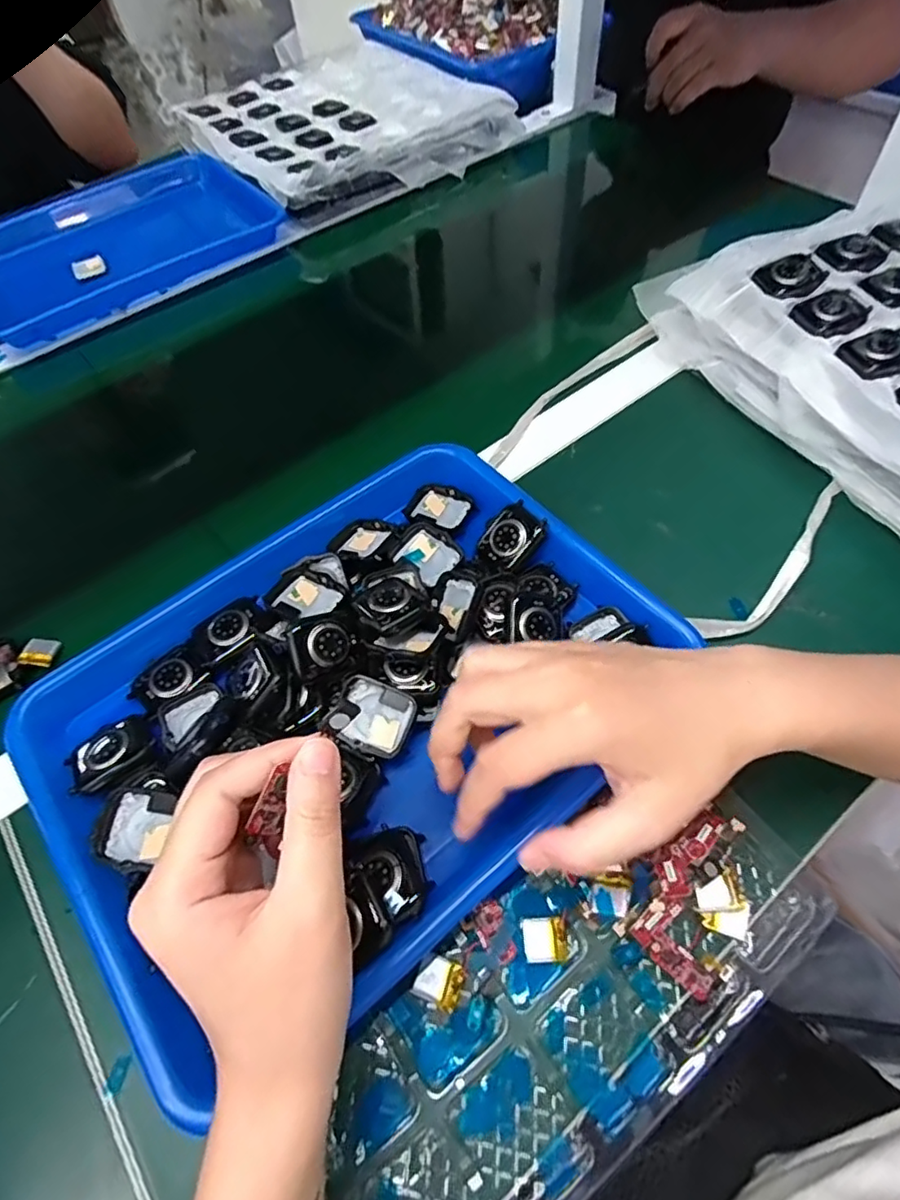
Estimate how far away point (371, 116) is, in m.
0.733
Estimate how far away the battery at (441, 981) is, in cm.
28.4
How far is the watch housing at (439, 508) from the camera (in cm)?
42.0
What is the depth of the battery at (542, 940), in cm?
29.1
